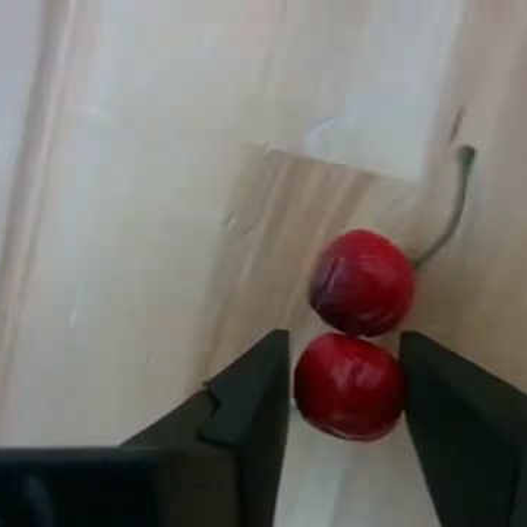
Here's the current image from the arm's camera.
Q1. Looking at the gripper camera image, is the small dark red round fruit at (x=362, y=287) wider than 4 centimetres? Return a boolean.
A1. false

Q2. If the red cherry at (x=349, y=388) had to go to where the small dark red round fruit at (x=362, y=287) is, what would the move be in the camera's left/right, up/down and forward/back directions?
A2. 0.3 centimetres right; 2.0 centimetres up; 0.2 centimetres forward

